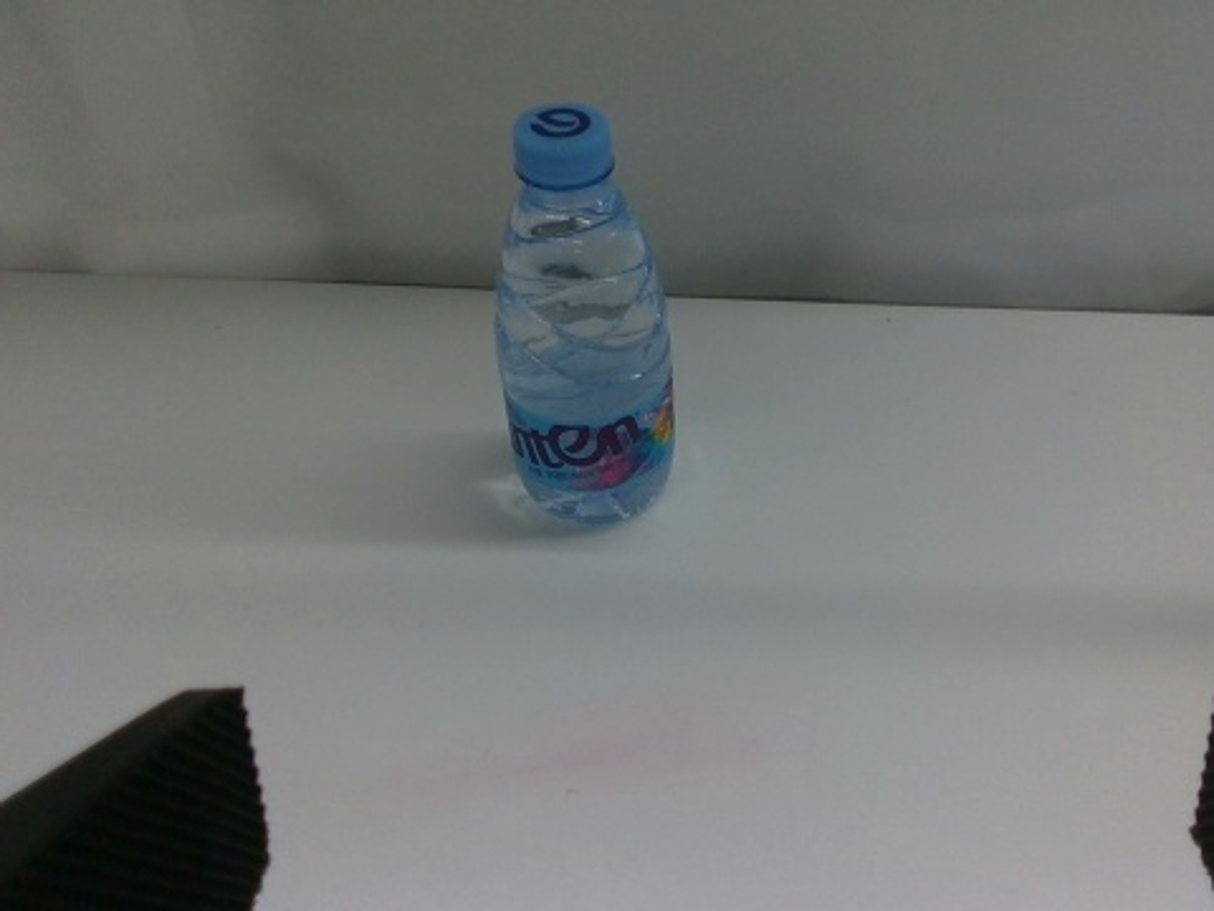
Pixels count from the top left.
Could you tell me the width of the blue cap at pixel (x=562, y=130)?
It measures about 30 mm.

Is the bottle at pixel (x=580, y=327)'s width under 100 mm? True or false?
True

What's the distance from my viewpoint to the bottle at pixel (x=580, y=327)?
It's about 402 mm away.

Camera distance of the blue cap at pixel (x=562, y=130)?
Roughly 363 mm from the viewpoint.

